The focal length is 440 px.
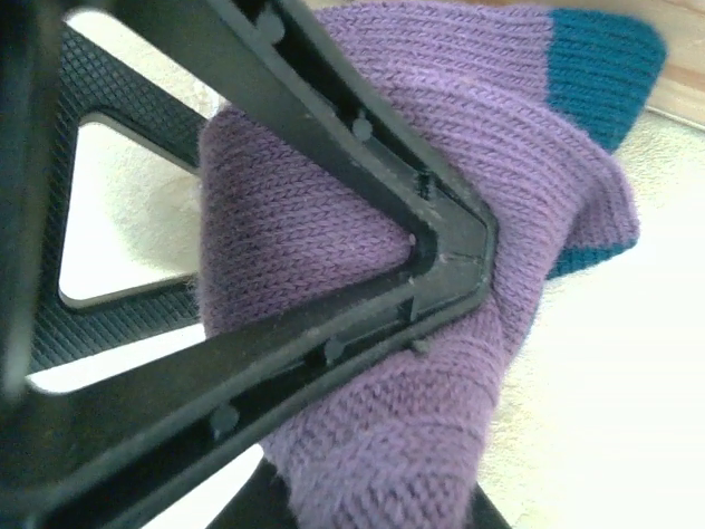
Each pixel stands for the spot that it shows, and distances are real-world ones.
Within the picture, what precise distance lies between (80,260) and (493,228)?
0.113m

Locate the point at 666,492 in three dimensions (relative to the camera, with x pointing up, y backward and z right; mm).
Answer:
(-49, -94, 67)

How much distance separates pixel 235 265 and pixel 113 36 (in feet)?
0.336

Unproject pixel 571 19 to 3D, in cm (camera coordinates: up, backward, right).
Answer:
(3.7, -6.6, 3.3)

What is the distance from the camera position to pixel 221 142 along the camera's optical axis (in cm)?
6.7

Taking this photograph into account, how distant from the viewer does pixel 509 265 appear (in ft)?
0.229

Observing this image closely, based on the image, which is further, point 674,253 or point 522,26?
point 674,253

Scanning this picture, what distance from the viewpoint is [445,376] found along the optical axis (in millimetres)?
61

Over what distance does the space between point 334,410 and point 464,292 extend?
0.087 feet

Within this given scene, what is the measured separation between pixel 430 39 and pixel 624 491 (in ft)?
0.328

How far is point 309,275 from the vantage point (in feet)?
0.210

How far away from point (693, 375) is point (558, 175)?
63 millimetres

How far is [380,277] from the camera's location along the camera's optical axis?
6.4 cm

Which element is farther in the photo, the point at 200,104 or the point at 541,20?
the point at 200,104

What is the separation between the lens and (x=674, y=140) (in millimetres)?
97

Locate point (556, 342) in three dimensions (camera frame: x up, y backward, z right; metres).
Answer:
(-0.018, -0.099, 0.046)

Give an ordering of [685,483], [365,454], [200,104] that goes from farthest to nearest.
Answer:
[200,104] → [685,483] → [365,454]

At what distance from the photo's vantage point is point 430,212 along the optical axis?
0.198ft

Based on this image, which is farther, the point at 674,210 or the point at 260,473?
the point at 674,210

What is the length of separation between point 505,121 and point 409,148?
0.015 m

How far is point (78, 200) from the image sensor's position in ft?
0.408

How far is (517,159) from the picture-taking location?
62 millimetres

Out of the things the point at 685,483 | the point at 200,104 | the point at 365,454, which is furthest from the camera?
the point at 200,104
